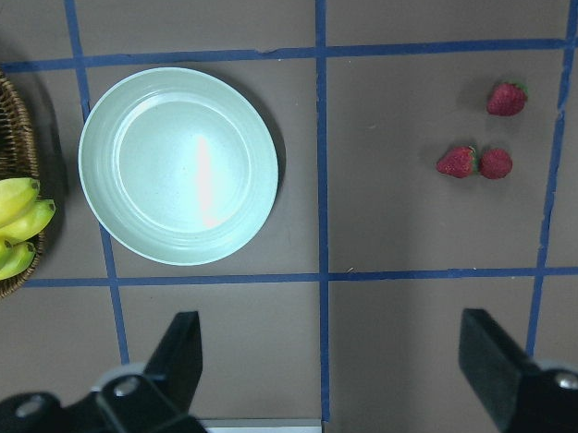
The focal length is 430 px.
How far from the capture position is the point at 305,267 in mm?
483

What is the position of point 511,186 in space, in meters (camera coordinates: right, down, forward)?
(0.234, -0.031, 0.449)

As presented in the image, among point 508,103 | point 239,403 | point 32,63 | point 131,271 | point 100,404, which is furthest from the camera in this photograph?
point 239,403

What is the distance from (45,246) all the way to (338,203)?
32.8 centimetres

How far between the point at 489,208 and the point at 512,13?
191 millimetres

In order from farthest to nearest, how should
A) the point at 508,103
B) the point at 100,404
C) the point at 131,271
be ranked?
the point at 131,271, the point at 508,103, the point at 100,404

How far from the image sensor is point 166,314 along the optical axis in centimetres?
50.6

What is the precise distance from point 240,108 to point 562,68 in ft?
1.04

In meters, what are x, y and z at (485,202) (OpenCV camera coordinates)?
(0.208, -0.015, 0.454)

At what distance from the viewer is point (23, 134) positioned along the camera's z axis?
1.378 ft

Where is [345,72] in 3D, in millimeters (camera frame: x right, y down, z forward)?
(55, -142, 424)

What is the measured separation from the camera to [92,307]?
1.665 ft

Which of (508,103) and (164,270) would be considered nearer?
(508,103)

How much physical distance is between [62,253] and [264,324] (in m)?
0.24

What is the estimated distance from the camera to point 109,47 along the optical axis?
1.401ft

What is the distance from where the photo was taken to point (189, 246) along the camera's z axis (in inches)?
18.38

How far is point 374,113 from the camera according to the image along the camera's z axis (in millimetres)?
434

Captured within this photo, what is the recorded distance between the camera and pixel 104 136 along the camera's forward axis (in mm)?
436

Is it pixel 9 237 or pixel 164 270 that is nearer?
pixel 9 237

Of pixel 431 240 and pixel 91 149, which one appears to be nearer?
pixel 91 149

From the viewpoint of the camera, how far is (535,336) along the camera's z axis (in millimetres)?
495

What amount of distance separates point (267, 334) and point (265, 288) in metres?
0.06

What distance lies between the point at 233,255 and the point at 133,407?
391 mm
